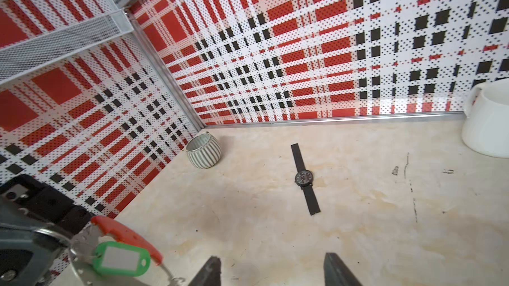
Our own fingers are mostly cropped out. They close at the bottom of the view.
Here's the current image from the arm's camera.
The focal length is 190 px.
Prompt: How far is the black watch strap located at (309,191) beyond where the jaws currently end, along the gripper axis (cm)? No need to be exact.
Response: About 27 cm.

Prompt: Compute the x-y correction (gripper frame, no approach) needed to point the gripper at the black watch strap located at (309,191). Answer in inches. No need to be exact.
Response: Shift 3 in right and 5 in down.

